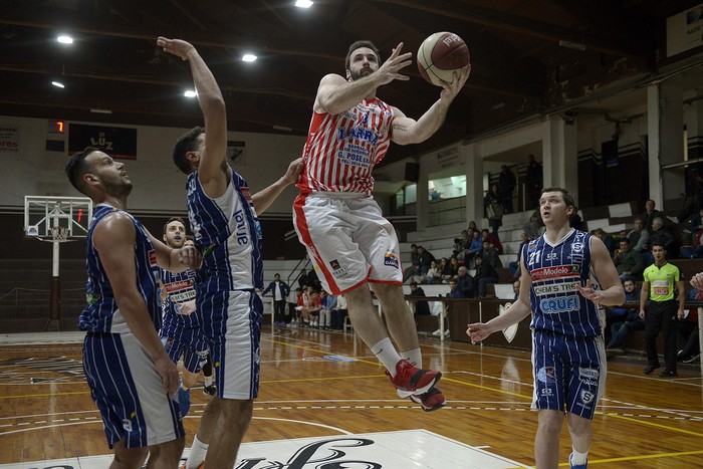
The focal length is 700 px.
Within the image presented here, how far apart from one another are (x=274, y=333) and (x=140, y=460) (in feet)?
57.5

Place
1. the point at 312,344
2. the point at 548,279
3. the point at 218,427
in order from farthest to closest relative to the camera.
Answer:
the point at 312,344
the point at 548,279
the point at 218,427

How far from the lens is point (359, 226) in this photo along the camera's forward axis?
425cm

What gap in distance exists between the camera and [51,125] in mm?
26922

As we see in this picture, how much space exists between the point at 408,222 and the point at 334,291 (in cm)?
2401

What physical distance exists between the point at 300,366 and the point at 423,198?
1507cm

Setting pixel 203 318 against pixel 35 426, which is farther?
pixel 35 426

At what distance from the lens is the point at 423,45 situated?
409cm

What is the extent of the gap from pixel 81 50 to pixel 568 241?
2124 centimetres

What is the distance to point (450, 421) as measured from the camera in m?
7.35

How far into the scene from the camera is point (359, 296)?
13.4 feet

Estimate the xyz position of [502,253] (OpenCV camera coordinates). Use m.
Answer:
(4.25, 0.54, 19.56)

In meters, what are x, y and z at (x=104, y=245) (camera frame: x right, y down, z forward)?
(-1.15, 0.05, 3.23)

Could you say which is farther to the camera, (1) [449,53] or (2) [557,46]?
(2) [557,46]

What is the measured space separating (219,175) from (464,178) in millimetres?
24292

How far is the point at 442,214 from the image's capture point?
2620 centimetres

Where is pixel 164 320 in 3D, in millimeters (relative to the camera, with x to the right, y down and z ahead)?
(-1854, 855, 6879)

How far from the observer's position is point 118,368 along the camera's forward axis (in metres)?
3.28

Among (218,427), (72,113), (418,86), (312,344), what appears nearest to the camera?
(218,427)

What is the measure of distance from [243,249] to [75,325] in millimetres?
20886

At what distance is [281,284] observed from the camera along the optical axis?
24.2 meters

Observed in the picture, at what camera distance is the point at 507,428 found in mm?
6945

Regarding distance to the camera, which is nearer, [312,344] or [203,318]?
[203,318]
